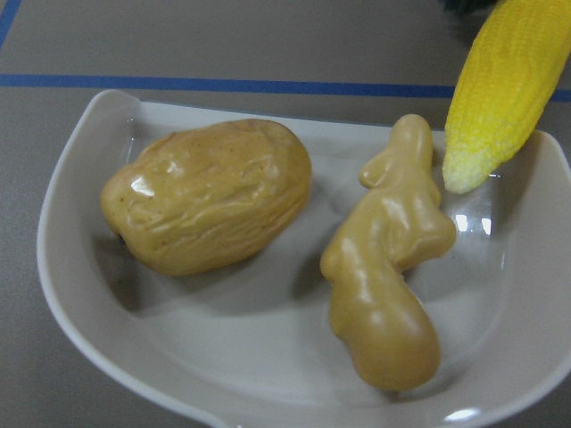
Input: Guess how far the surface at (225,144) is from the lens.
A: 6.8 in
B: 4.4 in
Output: A: 6.8 in
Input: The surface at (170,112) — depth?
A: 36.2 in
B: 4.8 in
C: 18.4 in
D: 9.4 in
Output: D: 9.4 in
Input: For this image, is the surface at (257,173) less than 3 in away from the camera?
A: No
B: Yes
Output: A: No
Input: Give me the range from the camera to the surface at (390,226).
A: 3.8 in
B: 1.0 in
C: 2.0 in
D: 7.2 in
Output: D: 7.2 in
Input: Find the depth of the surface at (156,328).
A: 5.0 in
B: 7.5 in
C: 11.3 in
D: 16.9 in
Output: B: 7.5 in
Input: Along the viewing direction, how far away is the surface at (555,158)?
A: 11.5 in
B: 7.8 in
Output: B: 7.8 in
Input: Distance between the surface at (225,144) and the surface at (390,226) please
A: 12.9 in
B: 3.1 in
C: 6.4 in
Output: B: 3.1 in
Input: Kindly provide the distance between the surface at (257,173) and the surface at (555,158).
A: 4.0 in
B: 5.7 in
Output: B: 5.7 in
